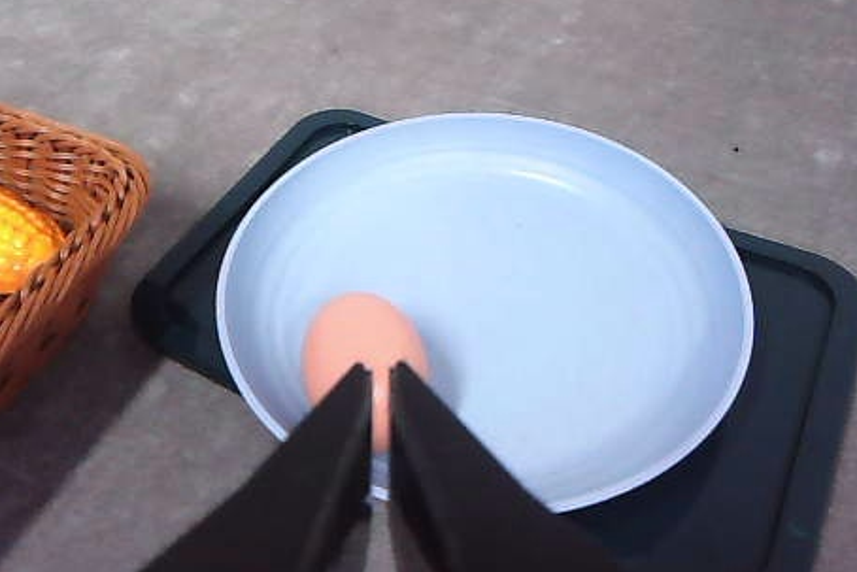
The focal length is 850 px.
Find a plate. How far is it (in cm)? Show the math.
Location: (572, 287)
Edge pixels: (236, 231), (747, 367)
Size in pixels = sqrt((747 - 236)^2 + (367 - 231)^2) = 529 px
True size ≈ 19.6 cm
Depth = focal length * true size / size in pixels = 850 * 19.6 / 529 = 31.5 cm
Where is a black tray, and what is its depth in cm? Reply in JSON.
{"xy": [720, 533], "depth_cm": 27.4}
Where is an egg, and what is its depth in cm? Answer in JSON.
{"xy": [363, 327], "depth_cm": 29.3}
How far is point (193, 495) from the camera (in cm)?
29.9
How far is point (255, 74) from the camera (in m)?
0.485
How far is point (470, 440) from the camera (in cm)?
9.8
